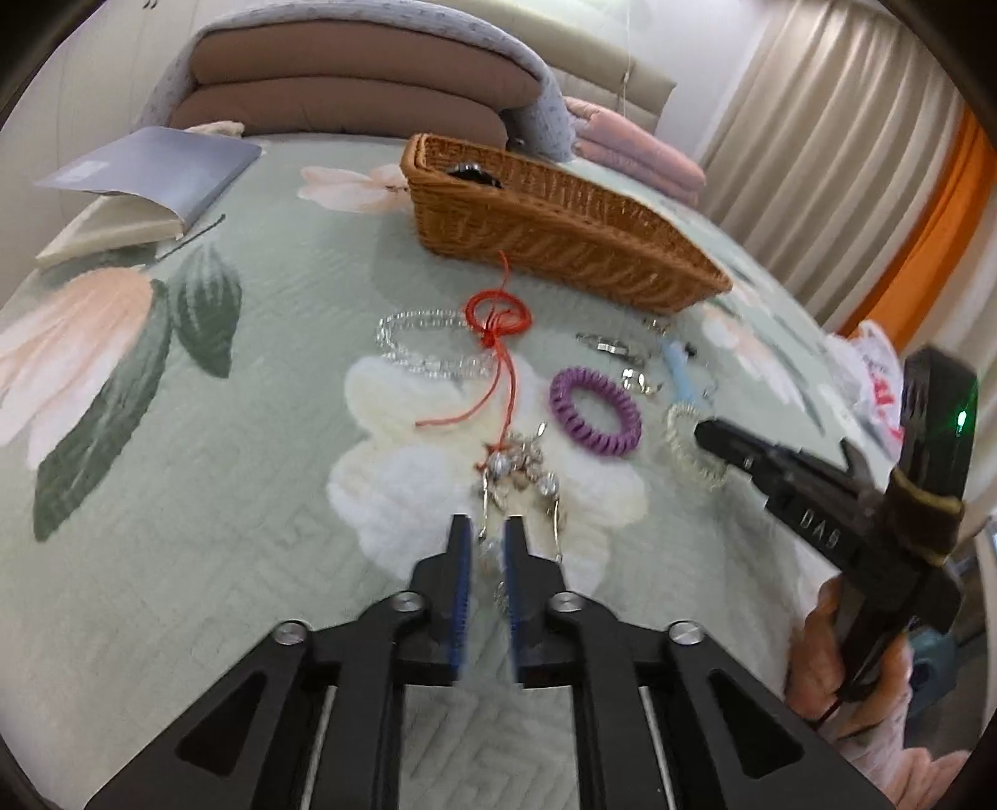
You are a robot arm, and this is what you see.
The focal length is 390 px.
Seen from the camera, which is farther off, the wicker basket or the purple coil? The wicker basket.
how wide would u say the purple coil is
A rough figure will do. Roughly 6 cm.
